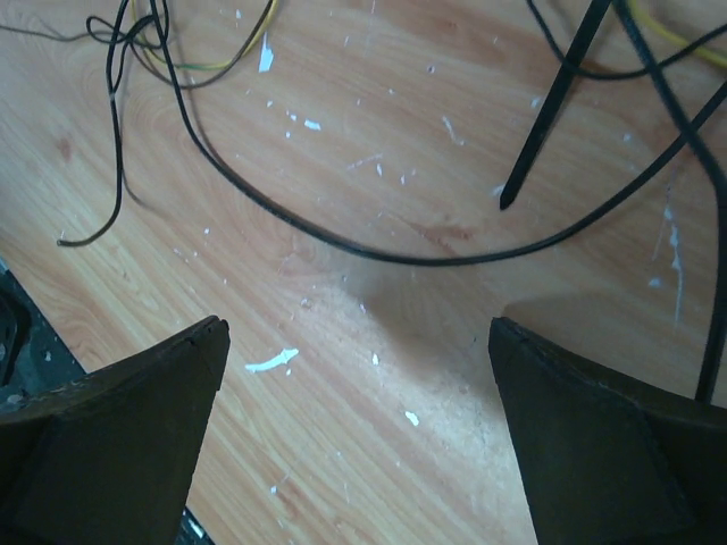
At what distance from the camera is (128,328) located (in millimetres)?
260

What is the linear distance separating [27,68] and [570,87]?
13.68 inches

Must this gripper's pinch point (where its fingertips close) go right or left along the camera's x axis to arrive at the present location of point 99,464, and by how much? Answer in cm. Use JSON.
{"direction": "left", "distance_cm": 4.0}

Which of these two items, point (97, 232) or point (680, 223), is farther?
point (97, 232)

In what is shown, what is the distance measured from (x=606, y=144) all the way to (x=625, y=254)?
0.111 feet

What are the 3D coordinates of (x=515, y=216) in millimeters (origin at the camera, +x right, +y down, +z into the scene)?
(52, -18, 147)

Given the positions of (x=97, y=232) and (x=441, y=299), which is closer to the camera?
(x=441, y=299)

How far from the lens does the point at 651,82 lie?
126 millimetres

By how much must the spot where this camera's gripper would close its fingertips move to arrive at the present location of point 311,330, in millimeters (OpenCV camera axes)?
(-15, 7, 43)

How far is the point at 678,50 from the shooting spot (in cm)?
12.2

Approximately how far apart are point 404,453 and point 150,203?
7.31 inches

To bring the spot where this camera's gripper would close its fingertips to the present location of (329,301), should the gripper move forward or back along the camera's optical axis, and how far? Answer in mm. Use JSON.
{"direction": "forward", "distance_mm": 37}

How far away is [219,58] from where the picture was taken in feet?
0.69

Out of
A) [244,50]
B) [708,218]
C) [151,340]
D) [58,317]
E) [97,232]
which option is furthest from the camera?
[58,317]

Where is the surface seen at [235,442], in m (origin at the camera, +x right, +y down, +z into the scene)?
(-0.062, 0.086, 0.219)

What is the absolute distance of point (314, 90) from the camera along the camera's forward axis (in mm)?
184

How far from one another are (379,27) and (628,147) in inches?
3.90

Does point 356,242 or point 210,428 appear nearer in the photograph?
point 356,242

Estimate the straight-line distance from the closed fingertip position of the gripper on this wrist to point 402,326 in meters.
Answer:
0.03

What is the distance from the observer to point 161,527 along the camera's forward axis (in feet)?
0.34

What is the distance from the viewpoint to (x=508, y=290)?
0.15 metres

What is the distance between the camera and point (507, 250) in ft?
0.49

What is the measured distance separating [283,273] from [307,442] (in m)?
0.08

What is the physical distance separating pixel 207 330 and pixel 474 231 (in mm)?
94

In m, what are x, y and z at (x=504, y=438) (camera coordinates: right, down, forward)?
(0.050, 0.059, 0.153)

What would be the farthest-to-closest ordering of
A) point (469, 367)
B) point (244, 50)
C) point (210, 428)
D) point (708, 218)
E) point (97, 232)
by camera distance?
point (97, 232) → point (210, 428) → point (244, 50) → point (469, 367) → point (708, 218)

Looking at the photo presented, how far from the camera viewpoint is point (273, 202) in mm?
198
